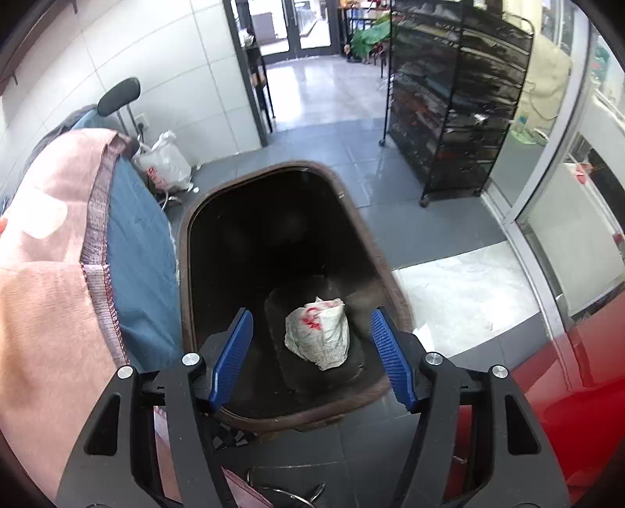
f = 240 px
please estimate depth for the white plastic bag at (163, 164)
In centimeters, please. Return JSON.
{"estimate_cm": 98.4}

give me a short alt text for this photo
a gripper's view down into a dark bin on a tiled floor.

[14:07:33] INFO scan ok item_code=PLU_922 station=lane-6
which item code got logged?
PLU_922

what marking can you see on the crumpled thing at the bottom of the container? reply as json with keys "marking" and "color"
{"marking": "irregular patches", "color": "red"}

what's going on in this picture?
a gripper with two blue-padded fingers is held over a dark open bin with a crumpled white item inside, in a room with a grey tiled floor and glass doors.

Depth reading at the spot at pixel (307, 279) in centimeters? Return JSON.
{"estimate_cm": 54.4}

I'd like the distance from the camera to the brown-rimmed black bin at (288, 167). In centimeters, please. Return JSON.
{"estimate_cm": 31.1}

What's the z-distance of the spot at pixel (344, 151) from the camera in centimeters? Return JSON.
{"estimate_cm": 116.6}

